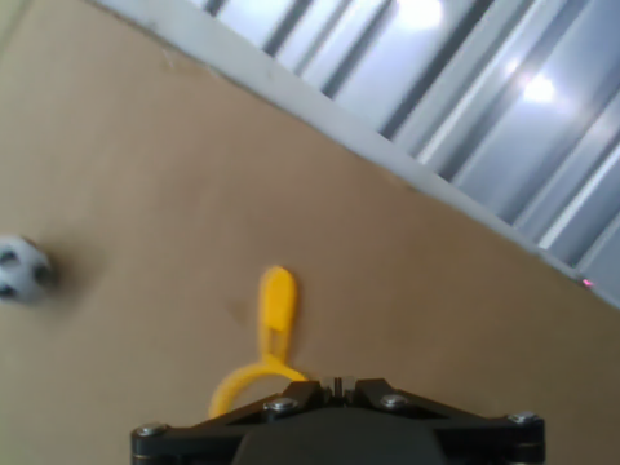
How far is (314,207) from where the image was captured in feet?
1.022

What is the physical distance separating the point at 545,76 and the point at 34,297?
28.9cm

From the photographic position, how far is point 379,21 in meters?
0.311

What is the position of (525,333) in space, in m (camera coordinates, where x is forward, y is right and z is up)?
(0.298, 0.112, -0.053)

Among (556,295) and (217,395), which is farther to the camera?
(217,395)

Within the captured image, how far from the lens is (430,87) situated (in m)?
0.308

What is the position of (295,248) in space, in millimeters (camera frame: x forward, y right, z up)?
(314, -8, -9)

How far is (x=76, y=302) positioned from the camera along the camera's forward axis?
33.2 cm

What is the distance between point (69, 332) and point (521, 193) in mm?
258

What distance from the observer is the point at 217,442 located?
116 mm

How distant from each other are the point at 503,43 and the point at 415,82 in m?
0.050

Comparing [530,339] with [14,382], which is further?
[14,382]

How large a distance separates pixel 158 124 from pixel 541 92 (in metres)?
0.205

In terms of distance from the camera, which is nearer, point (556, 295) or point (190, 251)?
point (556, 295)

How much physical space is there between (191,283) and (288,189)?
0.074 m

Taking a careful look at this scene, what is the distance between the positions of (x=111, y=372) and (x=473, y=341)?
19.7 centimetres

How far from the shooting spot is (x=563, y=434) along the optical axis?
0.296m

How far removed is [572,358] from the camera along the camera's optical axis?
0.967 feet

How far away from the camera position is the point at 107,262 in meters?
0.329

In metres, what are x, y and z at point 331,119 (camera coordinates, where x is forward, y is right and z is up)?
(0.315, 0.012, 0.061)

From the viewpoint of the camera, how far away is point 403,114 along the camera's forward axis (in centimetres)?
31.1
